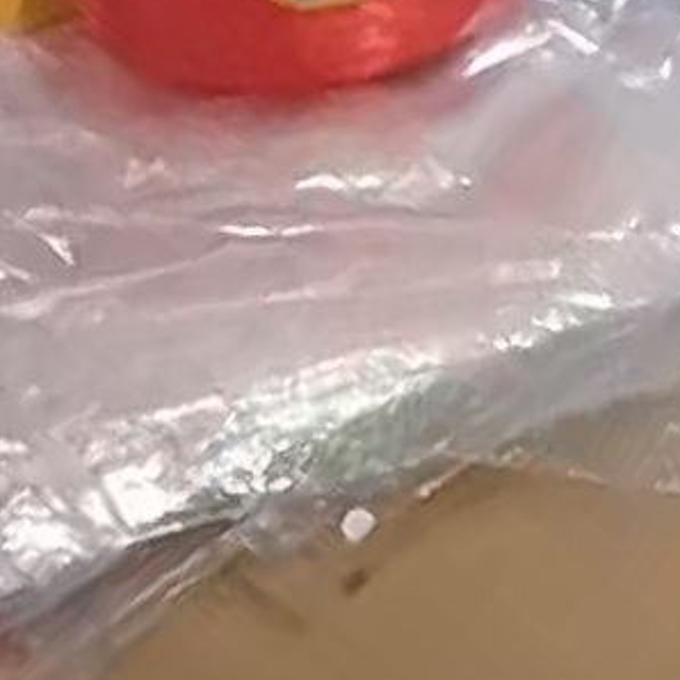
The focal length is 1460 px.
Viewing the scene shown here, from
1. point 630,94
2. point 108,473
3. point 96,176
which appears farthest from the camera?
point 630,94

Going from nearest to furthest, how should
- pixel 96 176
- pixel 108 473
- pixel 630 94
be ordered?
1. pixel 108 473
2. pixel 96 176
3. pixel 630 94

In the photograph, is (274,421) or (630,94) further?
(630,94)

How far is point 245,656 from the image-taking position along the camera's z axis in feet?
1.674

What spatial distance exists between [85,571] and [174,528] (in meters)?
0.032

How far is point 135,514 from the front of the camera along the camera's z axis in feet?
1.654

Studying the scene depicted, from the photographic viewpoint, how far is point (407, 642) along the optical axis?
1.726 ft

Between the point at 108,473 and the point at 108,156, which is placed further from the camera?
the point at 108,156

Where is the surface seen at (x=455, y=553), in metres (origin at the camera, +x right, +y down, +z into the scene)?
(0.041, 0.076, 0.526)

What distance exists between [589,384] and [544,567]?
2.70 inches

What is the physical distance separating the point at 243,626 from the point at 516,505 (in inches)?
4.15

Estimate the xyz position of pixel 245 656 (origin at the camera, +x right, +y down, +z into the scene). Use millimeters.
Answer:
(-32, 107, 510)

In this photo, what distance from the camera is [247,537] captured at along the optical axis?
20.05 inches

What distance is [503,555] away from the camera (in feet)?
1.745

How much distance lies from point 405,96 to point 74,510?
276mm

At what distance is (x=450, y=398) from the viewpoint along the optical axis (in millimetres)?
523

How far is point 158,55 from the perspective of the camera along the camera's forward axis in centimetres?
67.5

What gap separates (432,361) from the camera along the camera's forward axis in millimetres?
524

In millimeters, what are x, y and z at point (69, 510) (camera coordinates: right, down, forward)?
(-89, 56, 500)

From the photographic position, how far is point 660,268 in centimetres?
53.8

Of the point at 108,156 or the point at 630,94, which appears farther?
the point at 630,94

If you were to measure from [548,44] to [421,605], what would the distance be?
0.296m

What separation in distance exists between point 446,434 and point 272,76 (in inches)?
9.27
